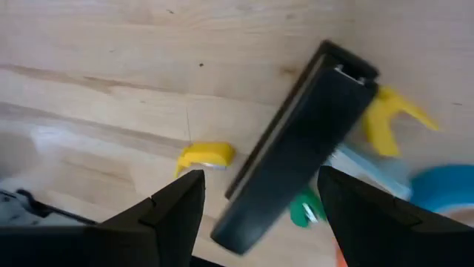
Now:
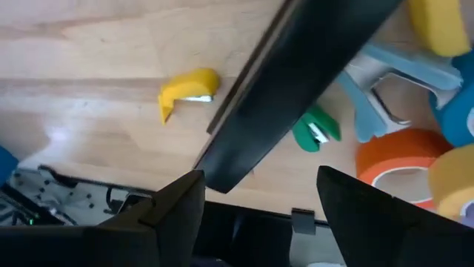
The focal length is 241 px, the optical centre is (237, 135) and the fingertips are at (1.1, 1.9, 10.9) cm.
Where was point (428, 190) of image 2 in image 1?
out of view
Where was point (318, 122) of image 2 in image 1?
[309, 203]
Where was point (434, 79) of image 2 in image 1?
[391, 186]
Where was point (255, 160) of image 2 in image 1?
[264, 229]
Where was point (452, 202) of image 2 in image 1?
out of view
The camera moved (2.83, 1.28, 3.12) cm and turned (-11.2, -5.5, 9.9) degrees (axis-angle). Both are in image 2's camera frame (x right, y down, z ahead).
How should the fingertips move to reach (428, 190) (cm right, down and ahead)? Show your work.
Same point in image 1: out of view, so can't triangulate
Depth by eye ≈ 16.1 cm
Right of the camera = (x − centre x) × depth ÷ focal length = (428 − 237) × 16.1 ÷ 241 = 12.8 cm
Down from the camera = (y − centre y) × depth ÷ focal length = (190 − 135) × 16.1 ÷ 241 = 3.7 cm
From the fingertips = (right, down, depth) − fingertips = (12.8, 3.7, 16.1) − (1.1, 1.9, 10.9) = (11.7, 1.8, 5.2) cm
Is that point where the fingertips would close? no
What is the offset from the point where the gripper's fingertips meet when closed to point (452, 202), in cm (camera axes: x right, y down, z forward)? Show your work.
Same point in image 1: out of view, so can't triangulate
Depth by eye ≈ 12.5 cm
Right of the camera ≈ 11.3 cm
Down from the camera ≈ 3.5 cm
From the fingertips = (right, down, depth) − fingertips = (11.3, 3.5, 12.5) − (1.1, 1.9, 10.9) = (10.2, 1.6, 1.6) cm
Is that point where the fingertips would close? no
